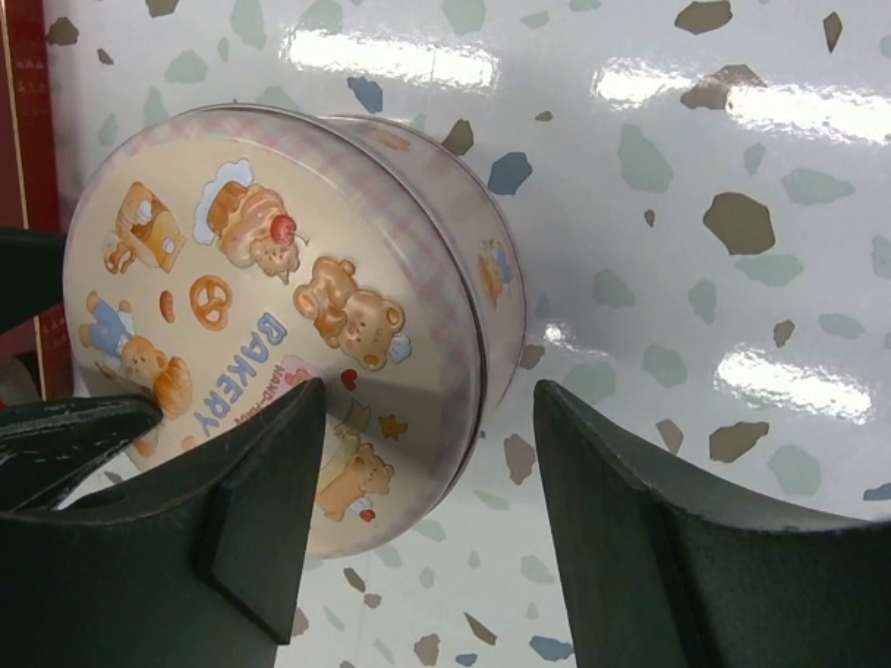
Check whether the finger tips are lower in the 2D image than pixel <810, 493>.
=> Nope
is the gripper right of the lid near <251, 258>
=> Yep
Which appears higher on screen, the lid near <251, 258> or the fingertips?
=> The lid near <251, 258>
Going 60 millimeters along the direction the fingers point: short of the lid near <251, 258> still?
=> Nope
